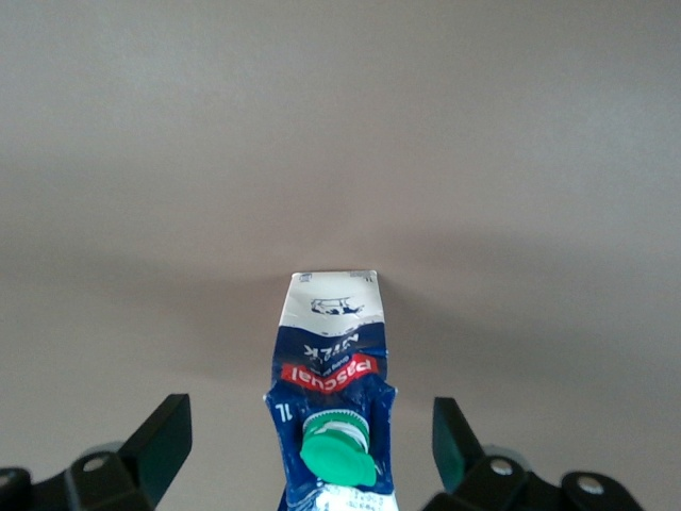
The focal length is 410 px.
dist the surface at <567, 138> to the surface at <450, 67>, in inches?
Around 4.4 in.
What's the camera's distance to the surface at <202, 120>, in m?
Around 0.335 m.
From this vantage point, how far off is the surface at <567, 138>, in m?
Around 0.331 m.
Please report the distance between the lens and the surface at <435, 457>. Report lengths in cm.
Around 14.4 cm.
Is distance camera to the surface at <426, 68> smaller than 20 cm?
No.
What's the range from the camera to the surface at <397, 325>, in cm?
Around 37.8 cm.
